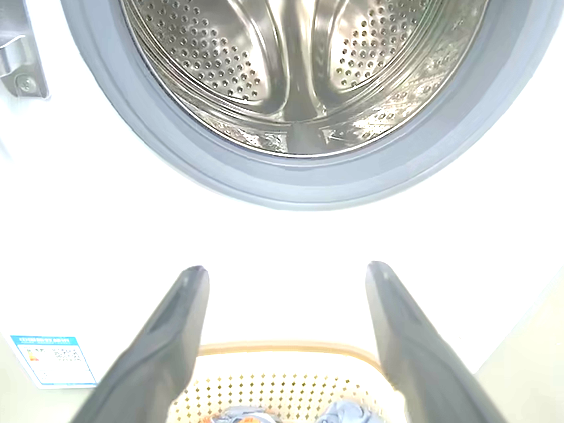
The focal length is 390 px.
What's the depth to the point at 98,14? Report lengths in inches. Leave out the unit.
8.8
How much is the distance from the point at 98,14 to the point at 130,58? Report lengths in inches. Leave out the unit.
1.2
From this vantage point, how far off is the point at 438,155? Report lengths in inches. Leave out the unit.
11.6
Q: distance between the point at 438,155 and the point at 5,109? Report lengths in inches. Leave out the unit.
11.6
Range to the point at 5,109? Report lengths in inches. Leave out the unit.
9.7
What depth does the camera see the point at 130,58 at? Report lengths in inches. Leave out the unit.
9.6
